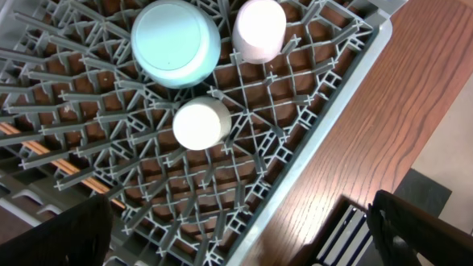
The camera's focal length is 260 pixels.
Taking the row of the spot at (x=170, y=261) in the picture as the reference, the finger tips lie above it.
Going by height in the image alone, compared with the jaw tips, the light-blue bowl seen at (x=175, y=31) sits higher.
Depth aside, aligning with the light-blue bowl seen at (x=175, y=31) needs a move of 0.076 metres to the left and 0.036 metres up.
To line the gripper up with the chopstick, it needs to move 0.271 metres to the left.
